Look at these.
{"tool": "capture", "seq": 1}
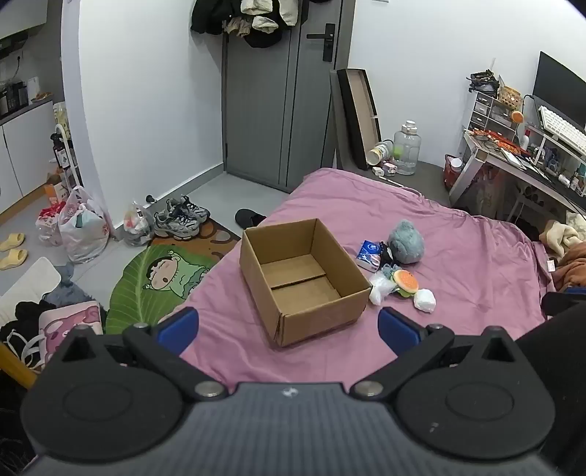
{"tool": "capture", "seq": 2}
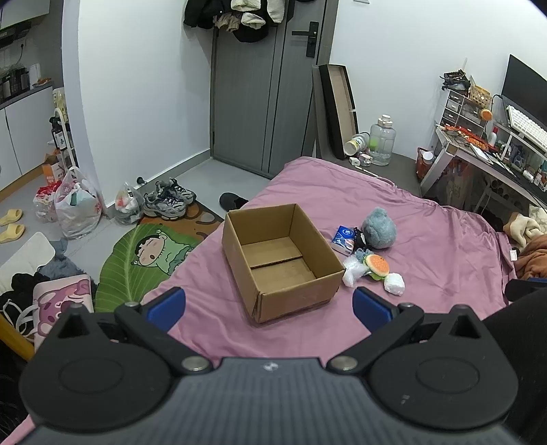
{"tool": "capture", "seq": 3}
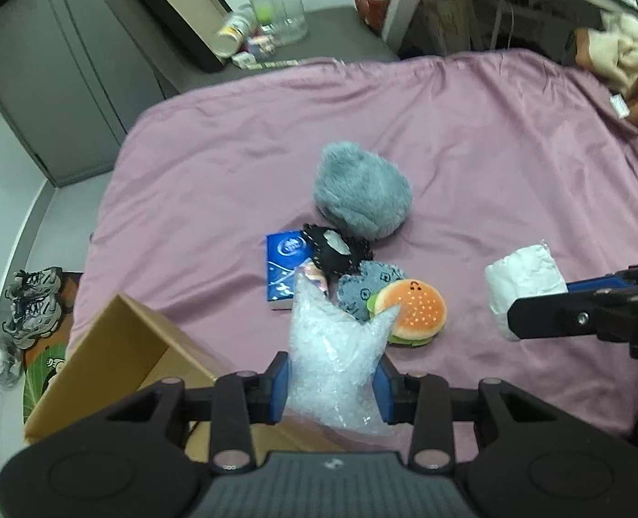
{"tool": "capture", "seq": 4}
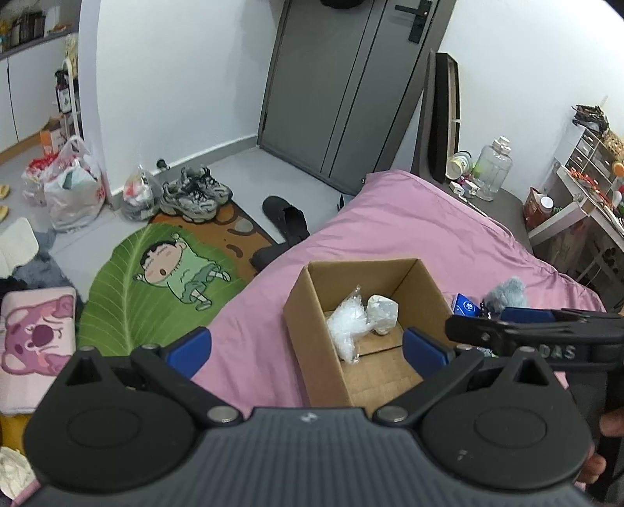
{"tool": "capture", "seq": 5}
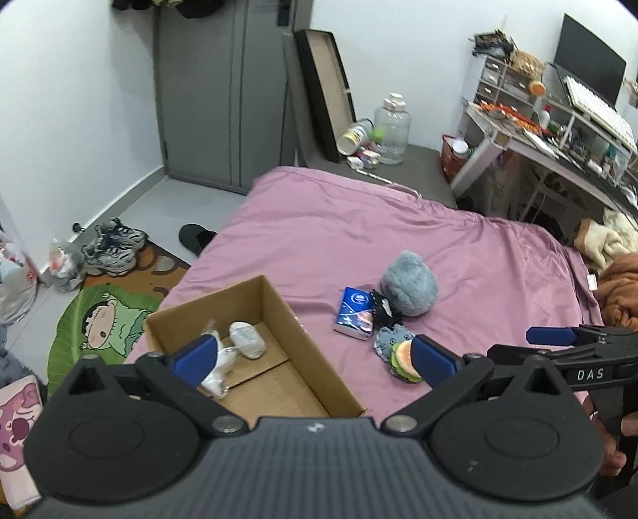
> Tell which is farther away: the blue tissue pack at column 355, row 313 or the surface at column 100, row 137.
The surface at column 100, row 137
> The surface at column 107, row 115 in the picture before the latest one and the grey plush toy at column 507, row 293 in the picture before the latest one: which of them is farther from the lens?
The surface at column 107, row 115 in the picture before the latest one
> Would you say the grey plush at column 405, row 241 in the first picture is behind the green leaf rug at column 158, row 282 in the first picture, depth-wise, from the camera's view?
No
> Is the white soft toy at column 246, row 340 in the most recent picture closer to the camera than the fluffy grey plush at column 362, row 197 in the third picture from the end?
No
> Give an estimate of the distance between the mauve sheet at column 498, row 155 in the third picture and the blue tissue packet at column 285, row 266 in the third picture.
29.4 centimetres
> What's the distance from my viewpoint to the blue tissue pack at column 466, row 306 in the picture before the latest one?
41.6 centimetres
